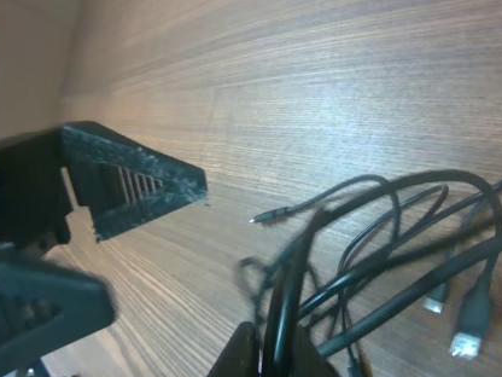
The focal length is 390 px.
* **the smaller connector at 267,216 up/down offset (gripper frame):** 0.091 m down
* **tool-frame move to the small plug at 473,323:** 0.114 m right, 0.086 m down, 0.101 m forward
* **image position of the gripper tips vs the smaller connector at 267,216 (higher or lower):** Lower
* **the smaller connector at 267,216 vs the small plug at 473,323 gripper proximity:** The small plug
